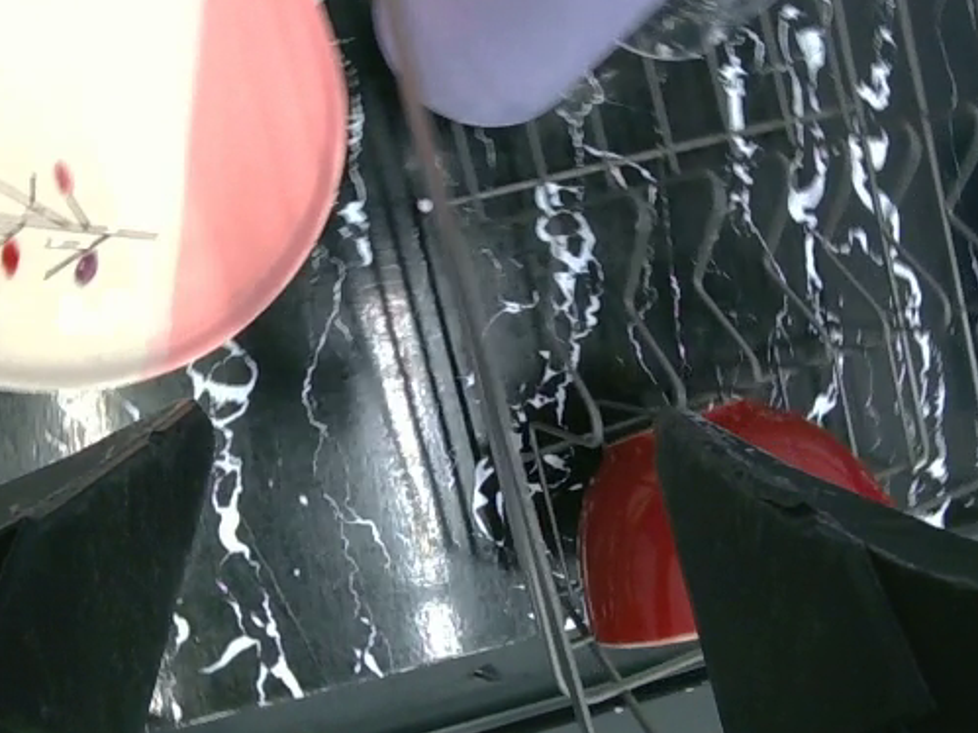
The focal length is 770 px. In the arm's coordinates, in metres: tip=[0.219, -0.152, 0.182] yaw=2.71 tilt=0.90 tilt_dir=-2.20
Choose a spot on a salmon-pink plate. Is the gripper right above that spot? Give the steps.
Salmon-pink plate: at (83, 98)
Going straight down, the gripper lands at: (338, 378)
Error right in the picture ≈ -0.098 m
Error up in the picture ≈ 0.105 m
Picture right, in the arm's axes = (cos(yaw), sin(yaw)) = (cos(2.71), sin(2.71)) = (-0.908, 0.418)
Picture up, in the arm's axes = (-sin(yaw), cos(yaw)) = (-0.418, -0.908)
Move = error right * picture right + error up * picture up = -0.098 * (-0.908, 0.418) + 0.105 * (-0.418, -0.908) = (0.045, -0.136) m
Goal = tip + move = (0.219, -0.152) + (0.045, -0.136) = (0.264, -0.288) m
Length of the move = sqrt(0.045^2 + (-0.136)^2) = 0.143 m
Lined up (within 0.02 m)? 0.143 >= 0.02, so no
